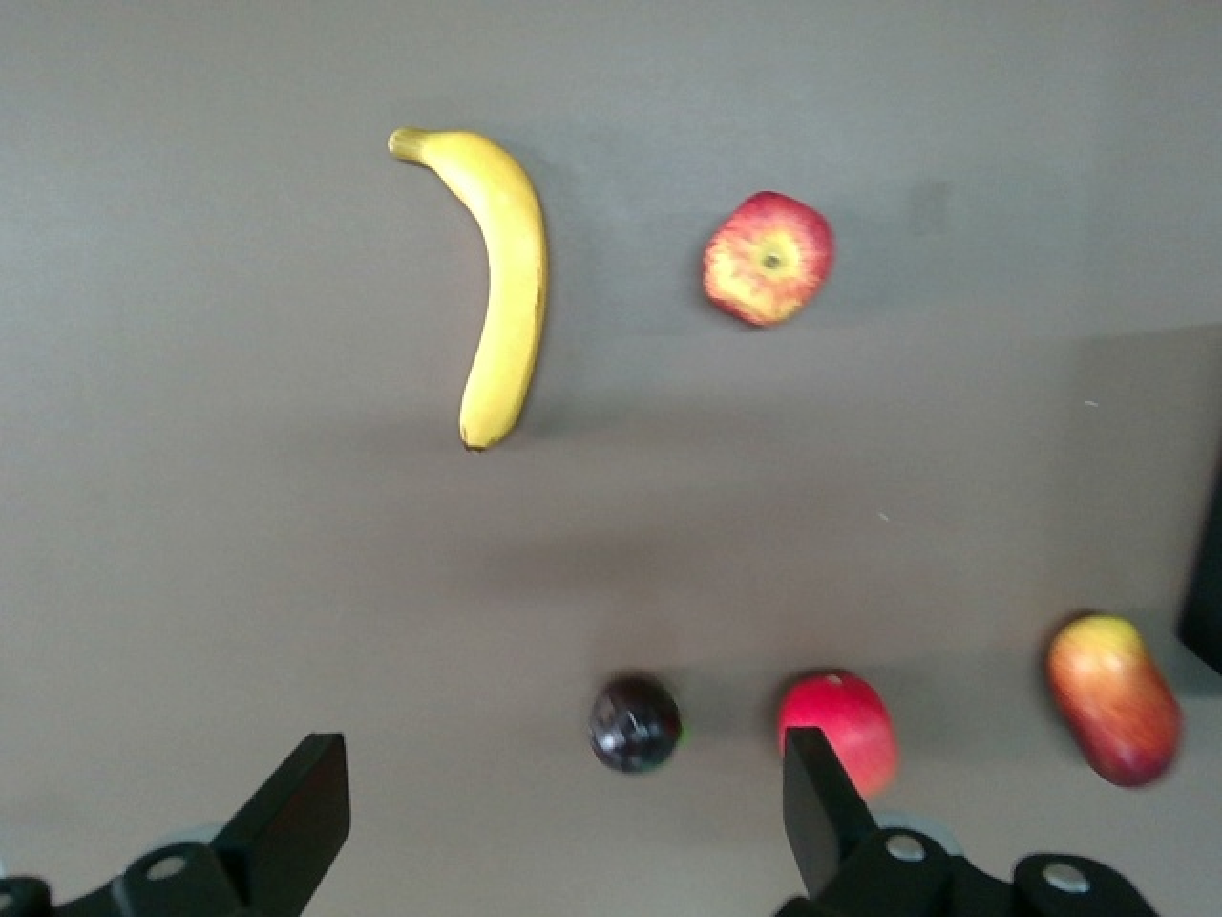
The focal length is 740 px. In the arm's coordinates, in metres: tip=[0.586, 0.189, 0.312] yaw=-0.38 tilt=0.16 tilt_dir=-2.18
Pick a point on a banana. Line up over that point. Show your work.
Banana: at (478, 170)
Spot straight below the gripper: (618, 442)
Offset right in the picture ~ -0.075 m
Offset up in the picture ~ 0.163 m
Picture right, in the arm's axes = (cos(yaw), sin(yaw)) = (cos(-0.38), sin(-0.38)) = (0.929, -0.371)
Picture up, in the arm's axes = (-sin(yaw), cos(yaw)) = (0.371, 0.929)
Move = offset right * picture right + offset up * picture up = -0.075 * (0.929, -0.371) + 0.163 * (0.371, 0.929) = (-0.009, 0.179) m
New position = tip + move = (0.586, 0.189) + (-0.009, 0.179) = (0.577, 0.368) m
Distance to move = sqrt((-0.009)**2 + 0.179**2) = 0.179 m
Lined up before the move (within 0.02 m)? 0.179 >= 0.02, so no
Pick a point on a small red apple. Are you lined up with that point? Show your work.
Small red apple: at (837, 702)
Spot straight below the gripper: (618, 442)
Offset right in the picture ~ 0.136 m
Offset up in the picture ~ -0.158 m
Picture right, in the arm's axes = (cos(yaw), sin(yaw)) = (cos(-0.38), sin(-0.38)) = (0.929, -0.371)
Picture up, in the arm's axes = (-sin(yaw), cos(yaw)) = (0.371, 0.929)
Move = offset right * picture right + offset up * picture up = 0.136 * (0.929, -0.371) + (-0.158) * (0.371, 0.929) = (0.068, -0.197) m
New position = tip + move = (0.586, 0.189) + (0.068, -0.197) = (0.654, -0.008) m
Distance to move = sqrt(0.068**2 + (-0.197)**2) = 0.208 m
Lined up (within 0.02 m)? 0.208 >= 0.02, so no
